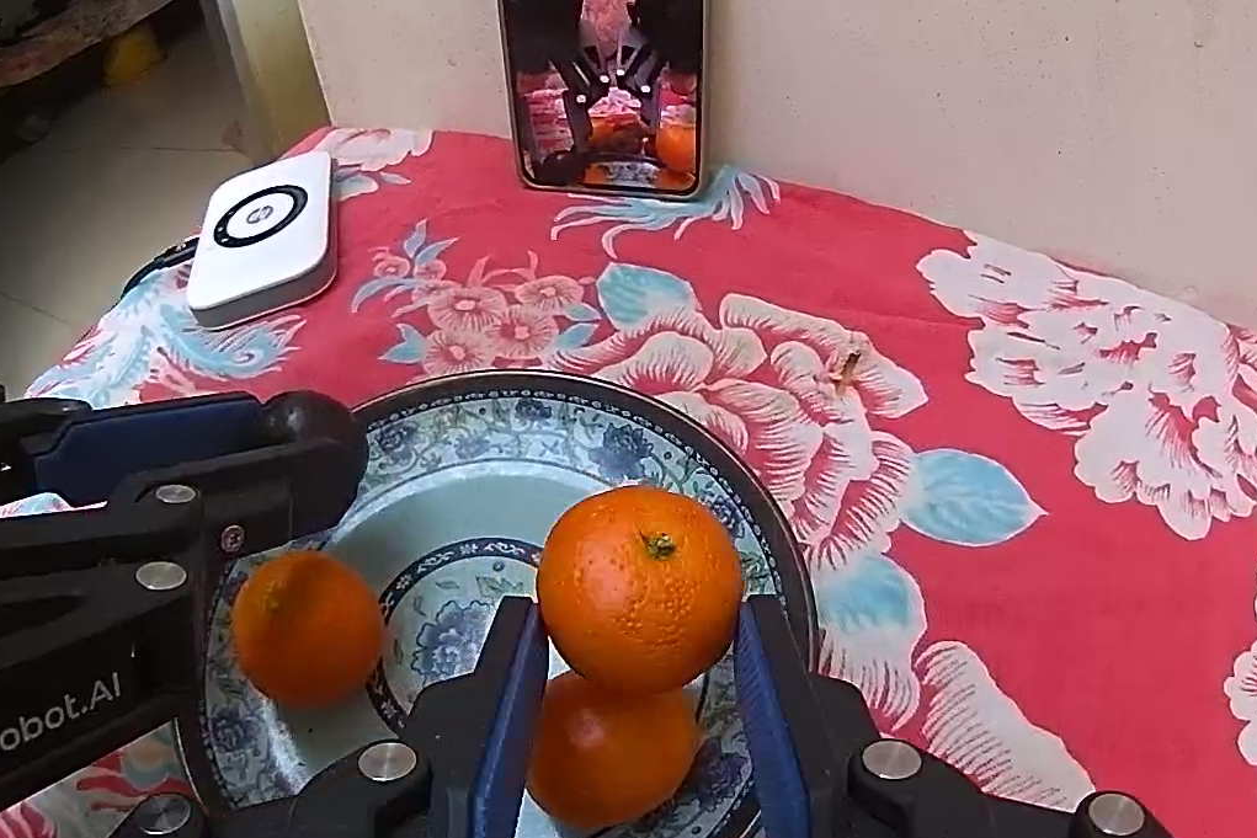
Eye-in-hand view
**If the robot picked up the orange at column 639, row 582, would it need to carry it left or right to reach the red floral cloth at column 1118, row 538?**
Right.

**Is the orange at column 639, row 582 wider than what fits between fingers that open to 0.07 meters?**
No.

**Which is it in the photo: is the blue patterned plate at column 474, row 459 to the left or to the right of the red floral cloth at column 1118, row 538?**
Left.

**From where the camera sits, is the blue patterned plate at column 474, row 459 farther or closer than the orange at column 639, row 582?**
Farther.

